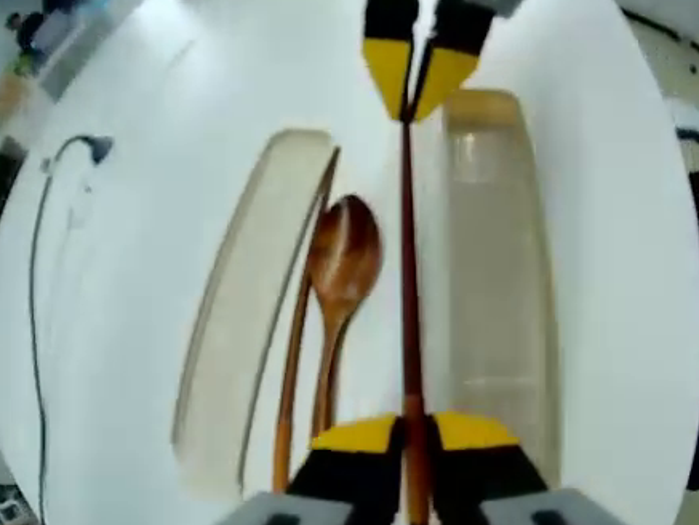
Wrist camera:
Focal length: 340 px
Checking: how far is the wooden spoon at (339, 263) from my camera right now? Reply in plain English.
In this image, the depth of the wooden spoon at (339, 263) is roughly 17.6 cm.
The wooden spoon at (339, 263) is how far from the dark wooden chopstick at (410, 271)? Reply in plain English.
The Euclidean distance from the dark wooden chopstick at (410, 271) to the wooden spoon at (339, 263) measures 4.7 cm.
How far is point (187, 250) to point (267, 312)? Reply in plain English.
A straight line from point (187, 250) to point (267, 312) would be 8.7 cm long.
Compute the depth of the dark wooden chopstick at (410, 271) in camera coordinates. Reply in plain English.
The distance from the camera to the dark wooden chopstick at (410, 271) is 14.1 cm.
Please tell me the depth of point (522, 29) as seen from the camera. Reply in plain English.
Relative to the camera, point (522, 29) sits at a depth of 23.1 cm.
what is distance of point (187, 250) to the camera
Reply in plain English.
From the viewpoint of this photo, point (187, 250) is 22.5 cm away.
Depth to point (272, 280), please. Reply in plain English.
Point (272, 280) appears at a camera distance of 19.8 cm.
